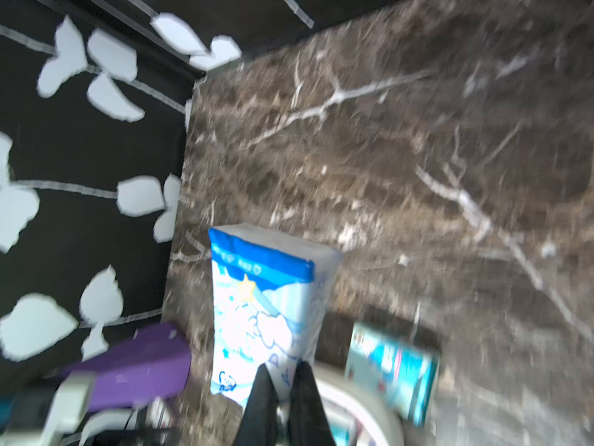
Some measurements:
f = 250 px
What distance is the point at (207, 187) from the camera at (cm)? 46.2
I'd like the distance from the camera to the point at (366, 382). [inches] 9.4
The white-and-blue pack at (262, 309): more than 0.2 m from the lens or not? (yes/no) no
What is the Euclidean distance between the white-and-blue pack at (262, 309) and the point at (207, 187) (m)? 0.414
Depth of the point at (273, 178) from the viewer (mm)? 366
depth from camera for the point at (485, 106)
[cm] 23.1
